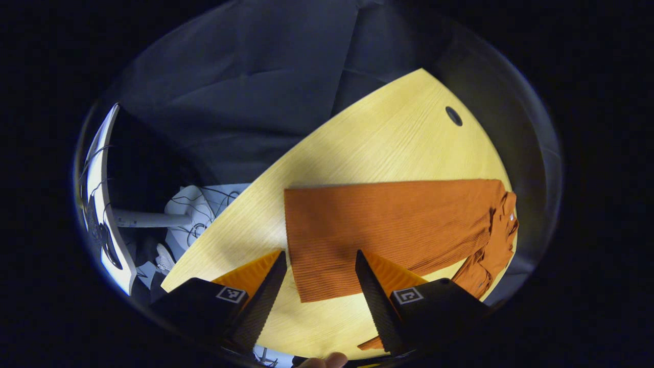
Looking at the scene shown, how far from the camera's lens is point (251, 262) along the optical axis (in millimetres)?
107

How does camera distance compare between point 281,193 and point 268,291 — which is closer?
point 268,291

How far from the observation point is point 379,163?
0.17 meters

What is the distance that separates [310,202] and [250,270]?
8.6 cm

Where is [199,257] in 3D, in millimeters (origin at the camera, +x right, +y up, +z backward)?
(-137, -86, -122)

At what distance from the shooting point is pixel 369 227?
0.16m

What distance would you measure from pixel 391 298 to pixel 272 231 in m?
0.12

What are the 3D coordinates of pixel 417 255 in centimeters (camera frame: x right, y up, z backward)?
(11.5, -9.7, -16.6)

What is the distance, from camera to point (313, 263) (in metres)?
0.14

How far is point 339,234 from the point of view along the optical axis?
152 mm

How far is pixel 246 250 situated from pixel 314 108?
0.55 m

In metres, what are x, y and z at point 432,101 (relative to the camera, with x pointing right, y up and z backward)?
(0.204, 0.186, -0.220)

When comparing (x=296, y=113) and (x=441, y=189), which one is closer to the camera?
(x=441, y=189)

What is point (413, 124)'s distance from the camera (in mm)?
196

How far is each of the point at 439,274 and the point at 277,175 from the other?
27.9 cm

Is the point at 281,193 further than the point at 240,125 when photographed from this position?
No

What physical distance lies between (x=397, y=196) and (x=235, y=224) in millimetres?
173

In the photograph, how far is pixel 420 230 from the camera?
170mm

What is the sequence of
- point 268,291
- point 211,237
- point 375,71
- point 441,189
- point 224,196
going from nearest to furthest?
point 268,291
point 211,237
point 441,189
point 375,71
point 224,196

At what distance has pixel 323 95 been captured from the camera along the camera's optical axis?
18.25 inches

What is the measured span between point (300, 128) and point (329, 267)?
62.8 centimetres

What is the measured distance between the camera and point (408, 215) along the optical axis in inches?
6.66

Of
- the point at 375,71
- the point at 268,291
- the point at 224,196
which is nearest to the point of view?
the point at 268,291
